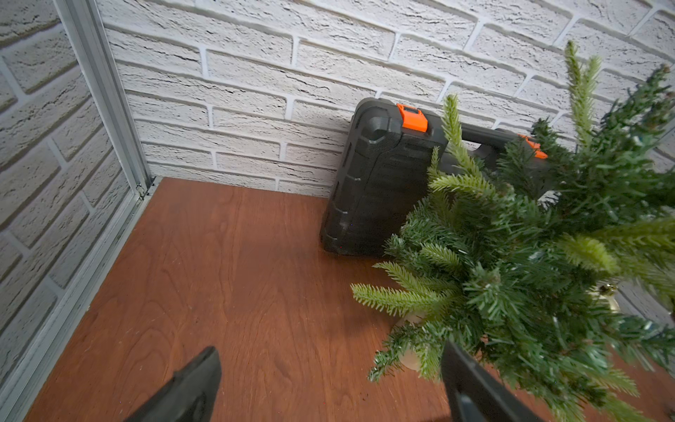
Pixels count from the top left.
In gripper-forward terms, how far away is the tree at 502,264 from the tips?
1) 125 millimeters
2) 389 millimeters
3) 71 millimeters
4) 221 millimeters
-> 1) 125 millimeters
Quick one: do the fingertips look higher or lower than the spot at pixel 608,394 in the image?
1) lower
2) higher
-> 2) higher
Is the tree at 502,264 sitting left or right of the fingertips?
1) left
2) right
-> 2) right
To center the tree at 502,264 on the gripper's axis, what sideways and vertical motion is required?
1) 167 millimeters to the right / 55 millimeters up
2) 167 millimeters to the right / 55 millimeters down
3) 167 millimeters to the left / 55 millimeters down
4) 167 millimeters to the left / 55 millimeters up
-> 2) 167 millimeters to the right / 55 millimeters down
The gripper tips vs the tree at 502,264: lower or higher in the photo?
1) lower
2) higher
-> 1) lower
